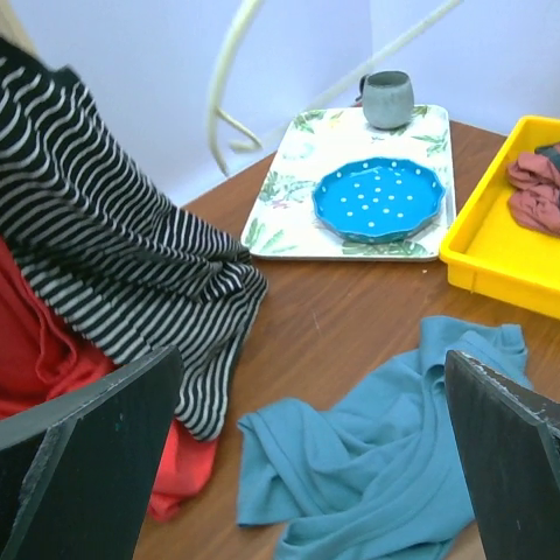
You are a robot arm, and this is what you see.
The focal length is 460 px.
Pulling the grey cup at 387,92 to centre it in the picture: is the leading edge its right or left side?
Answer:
Left
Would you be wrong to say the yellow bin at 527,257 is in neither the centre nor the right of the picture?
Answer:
Yes
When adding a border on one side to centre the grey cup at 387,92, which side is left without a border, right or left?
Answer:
Left
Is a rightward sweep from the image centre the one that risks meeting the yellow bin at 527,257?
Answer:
Yes
